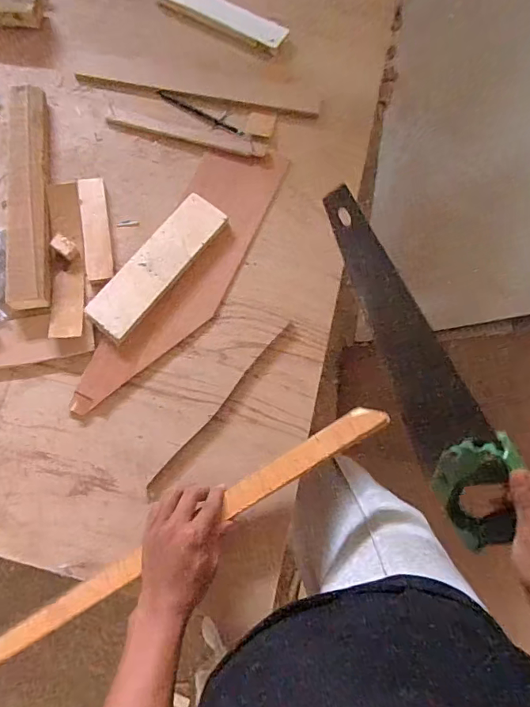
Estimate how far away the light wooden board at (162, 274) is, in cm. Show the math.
Endpoints: (212, 204), (98, 330)
Actual size ≈ 24.8 cm
Size in pixels = √((212 - 98)² + (330 - 204)²) = 170 px
Focal length ≈ 470 px
Depth = focal length · actual size / size in pixels = 470 · 24.8 / 170 = 68.6 cm
